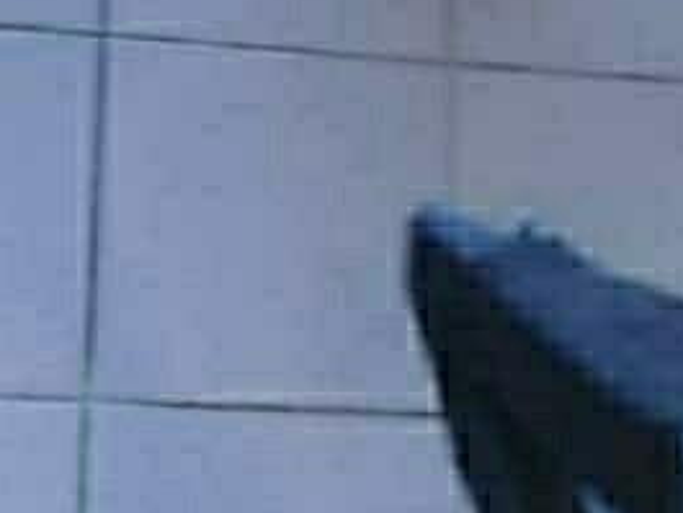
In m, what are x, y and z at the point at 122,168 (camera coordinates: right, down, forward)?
(-0.171, -0.068, 1.322)

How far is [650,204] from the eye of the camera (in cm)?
143.0

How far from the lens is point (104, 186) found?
4.317 ft

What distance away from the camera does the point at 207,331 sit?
4.327ft

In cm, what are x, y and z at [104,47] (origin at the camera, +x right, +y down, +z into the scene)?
(-18.7, -16.5, 133.4)

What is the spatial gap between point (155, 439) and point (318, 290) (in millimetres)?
175

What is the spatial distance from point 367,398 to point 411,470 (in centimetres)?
6.5

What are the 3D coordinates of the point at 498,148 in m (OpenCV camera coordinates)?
(0.127, -0.088, 1.406)

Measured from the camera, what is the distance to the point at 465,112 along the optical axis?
140.3 cm

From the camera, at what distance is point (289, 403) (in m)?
1.32

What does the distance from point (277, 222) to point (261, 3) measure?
180mm

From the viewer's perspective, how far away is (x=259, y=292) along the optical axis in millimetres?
1335

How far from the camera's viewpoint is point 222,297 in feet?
4.35

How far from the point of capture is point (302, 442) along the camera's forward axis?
1.32 metres

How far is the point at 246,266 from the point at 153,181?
9.9cm

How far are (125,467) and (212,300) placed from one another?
0.15m

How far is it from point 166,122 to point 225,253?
0.11m

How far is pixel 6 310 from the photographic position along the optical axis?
1.28 metres
